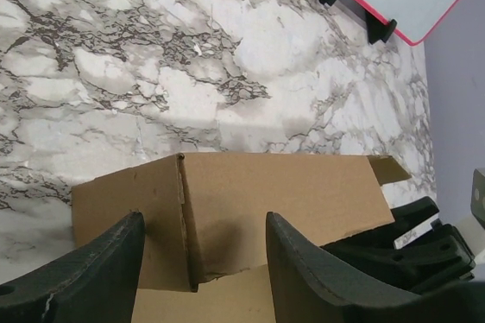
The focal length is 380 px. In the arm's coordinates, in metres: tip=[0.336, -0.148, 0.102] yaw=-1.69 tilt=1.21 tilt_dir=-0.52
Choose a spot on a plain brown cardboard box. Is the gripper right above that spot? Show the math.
Plain brown cardboard box: at (204, 196)
Where the gripper would land: (203, 220)
Gap right in the image: about -0.003 m
Gap up in the image: about 0.009 m
Image right, in the arm's axes = (cos(yaw), sin(yaw)) = (cos(-1.69), sin(-1.69)) = (-0.119, -0.993)
Image up, in the arm's axes = (-sin(yaw), cos(yaw)) = (0.993, -0.119)
Move = gap right * image right + gap up * image up = -0.003 * (-0.119, -0.993) + 0.009 * (0.993, -0.119) = (0.009, 0.002) m
Target = tip + move = (0.336, -0.148) + (0.009, 0.002) = (0.345, -0.146) m
Length of the move = sqrt(0.009^2 + 0.002^2) = 0.009 m
Lined up (within 0.02 m)? 0.009 < 0.02, so yes
